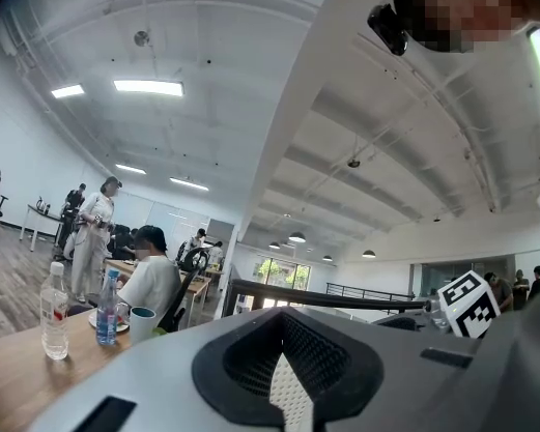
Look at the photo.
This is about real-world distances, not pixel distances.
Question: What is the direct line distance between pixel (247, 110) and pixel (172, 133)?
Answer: My estimate is 2.18 m.

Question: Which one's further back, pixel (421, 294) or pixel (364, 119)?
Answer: The farther one is pixel (421, 294).

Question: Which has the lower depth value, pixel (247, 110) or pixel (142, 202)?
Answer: Pixel (247, 110), I think.

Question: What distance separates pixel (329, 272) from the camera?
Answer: It's about 6.08 m away.

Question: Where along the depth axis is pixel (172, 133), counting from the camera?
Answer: Looks like 3.45 m.

